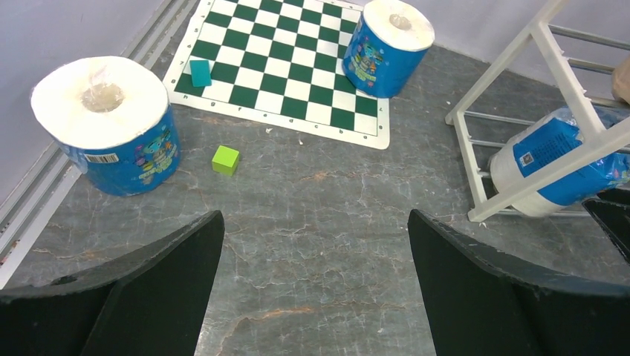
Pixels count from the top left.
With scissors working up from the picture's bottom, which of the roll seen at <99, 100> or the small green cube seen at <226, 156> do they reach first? the small green cube
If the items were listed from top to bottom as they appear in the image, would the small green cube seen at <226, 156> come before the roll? no
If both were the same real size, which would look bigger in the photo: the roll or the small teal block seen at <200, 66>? the roll
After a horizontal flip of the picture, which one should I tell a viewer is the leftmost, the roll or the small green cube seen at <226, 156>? the small green cube
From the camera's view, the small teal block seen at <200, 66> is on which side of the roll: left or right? right
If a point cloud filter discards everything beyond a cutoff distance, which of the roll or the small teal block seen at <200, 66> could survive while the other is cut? the roll
